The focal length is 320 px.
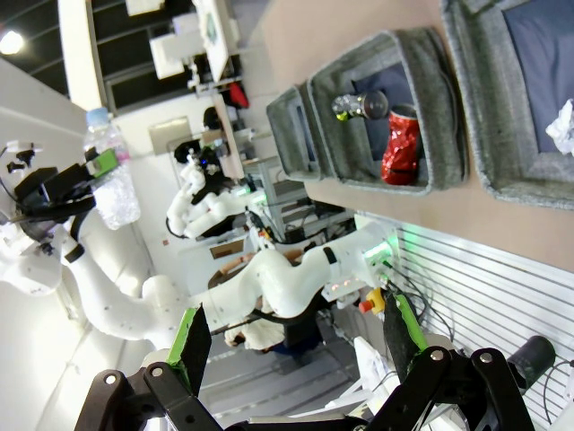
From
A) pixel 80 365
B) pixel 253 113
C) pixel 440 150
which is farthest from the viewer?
pixel 253 113

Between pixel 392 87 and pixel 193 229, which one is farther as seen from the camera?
pixel 193 229

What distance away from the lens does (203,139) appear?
249.2 cm

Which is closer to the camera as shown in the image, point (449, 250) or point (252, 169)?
point (449, 250)

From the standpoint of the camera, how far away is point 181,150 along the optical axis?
18.157 ft

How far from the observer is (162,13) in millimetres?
5110

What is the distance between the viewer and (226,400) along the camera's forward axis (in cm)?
411.9

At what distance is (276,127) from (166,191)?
211.10 inches

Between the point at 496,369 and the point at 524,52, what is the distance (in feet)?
1.059

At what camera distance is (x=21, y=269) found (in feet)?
1.340

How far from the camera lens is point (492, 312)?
591 millimetres

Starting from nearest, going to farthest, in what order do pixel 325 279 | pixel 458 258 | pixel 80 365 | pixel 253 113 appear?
1. pixel 458 258
2. pixel 325 279
3. pixel 80 365
4. pixel 253 113

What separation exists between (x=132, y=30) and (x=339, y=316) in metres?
6.229

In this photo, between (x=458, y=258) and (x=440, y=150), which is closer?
(x=440, y=150)

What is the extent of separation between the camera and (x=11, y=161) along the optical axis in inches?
13.85

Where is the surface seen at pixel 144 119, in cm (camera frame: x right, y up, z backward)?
(-260.2, 191.0, -547.9)

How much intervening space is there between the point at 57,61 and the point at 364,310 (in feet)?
20.515

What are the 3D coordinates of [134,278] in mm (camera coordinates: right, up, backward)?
(-2174, -793, -4323)

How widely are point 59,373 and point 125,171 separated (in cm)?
229.0

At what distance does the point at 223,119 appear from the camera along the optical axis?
7.029ft

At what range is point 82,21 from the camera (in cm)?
430.5

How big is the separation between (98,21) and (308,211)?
571.9 centimetres

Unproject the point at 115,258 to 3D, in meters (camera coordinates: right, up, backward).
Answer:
(-2.205, -0.449, -3.841)
